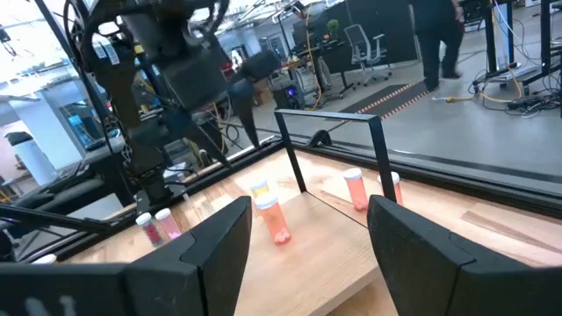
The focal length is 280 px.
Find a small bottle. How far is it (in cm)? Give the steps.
Location: (266, 202)
Opposite edges: (263, 194), (286, 242)
Apparent size = sqrt((286 - 263)^2 + (242 - 194)^2) = 53 px
Real size: about 6.8 cm
Depth = focal length * real size / apparent size = 280 * 6.8 / 53 = 35.9 cm
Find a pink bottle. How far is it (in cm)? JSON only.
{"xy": [169, 225], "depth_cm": 52.7}
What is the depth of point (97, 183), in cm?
101.2
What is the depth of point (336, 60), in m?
4.80
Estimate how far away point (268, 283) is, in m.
0.31
